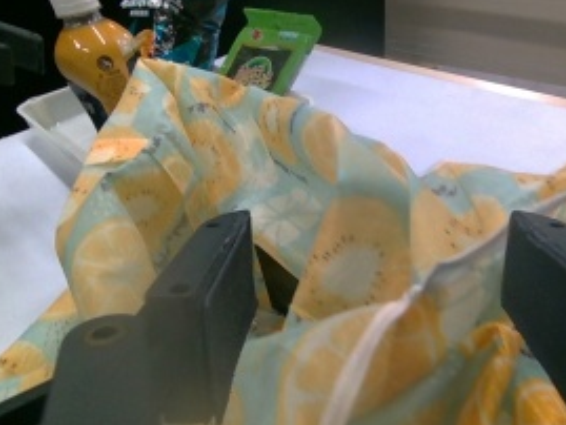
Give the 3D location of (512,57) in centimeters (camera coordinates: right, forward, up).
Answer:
(76.3, 144.1, 51.7)

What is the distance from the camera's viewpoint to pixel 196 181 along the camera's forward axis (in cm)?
23.6

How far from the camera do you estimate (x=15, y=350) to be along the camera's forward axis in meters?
0.222

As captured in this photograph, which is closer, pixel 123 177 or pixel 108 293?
pixel 108 293

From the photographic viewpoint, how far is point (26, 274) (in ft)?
1.211

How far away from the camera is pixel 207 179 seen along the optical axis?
0.238m

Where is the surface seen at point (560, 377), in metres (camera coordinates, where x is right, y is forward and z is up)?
(0.048, 0.074, -0.029)

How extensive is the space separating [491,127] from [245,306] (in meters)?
0.398

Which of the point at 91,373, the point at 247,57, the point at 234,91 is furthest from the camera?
the point at 247,57

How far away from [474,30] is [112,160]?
1.572m

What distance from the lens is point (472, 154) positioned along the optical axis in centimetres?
38.6

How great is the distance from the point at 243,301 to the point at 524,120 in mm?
418

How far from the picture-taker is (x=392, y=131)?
1.458ft

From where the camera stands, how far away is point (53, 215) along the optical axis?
16.97 inches

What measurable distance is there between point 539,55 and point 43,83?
55.71 inches

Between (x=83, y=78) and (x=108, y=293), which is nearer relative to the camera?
(x=108, y=293)

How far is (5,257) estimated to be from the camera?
0.394 m

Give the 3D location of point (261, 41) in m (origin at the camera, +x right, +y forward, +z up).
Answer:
(-0.021, 0.490, 0.182)

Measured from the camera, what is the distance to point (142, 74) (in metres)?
0.270

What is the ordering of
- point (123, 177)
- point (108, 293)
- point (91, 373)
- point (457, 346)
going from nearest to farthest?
point (91, 373)
point (457, 346)
point (108, 293)
point (123, 177)

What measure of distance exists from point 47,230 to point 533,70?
150.2 cm

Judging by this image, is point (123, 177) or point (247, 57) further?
point (247, 57)

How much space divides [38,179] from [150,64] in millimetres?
279
